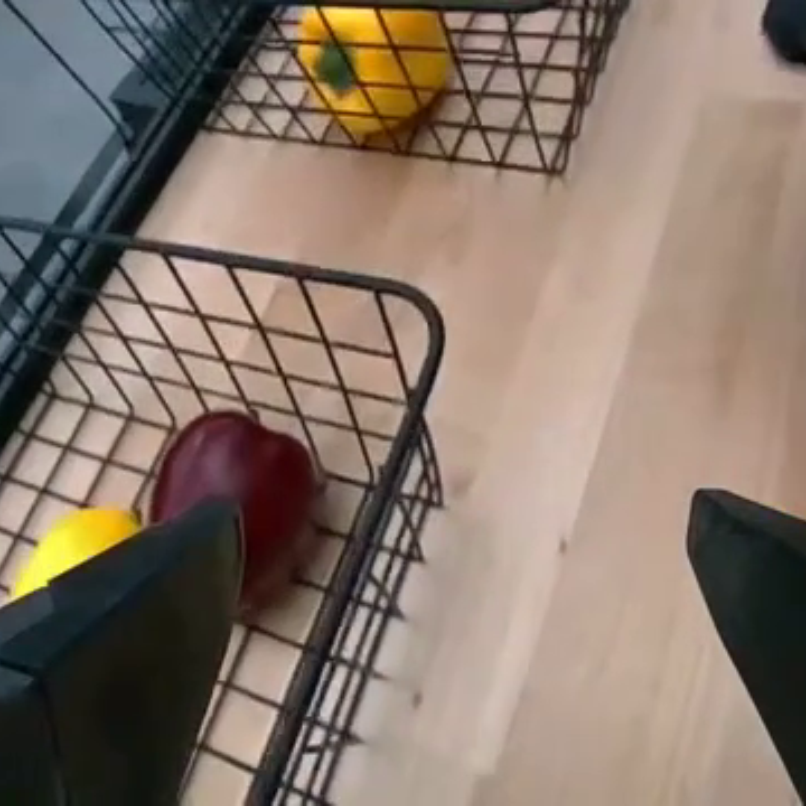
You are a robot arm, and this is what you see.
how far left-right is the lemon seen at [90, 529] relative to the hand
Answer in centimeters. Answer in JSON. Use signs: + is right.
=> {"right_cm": -13.5}
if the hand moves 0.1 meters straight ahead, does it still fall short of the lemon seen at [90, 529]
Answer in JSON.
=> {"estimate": true}
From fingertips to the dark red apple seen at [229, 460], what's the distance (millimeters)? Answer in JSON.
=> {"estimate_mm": 186}
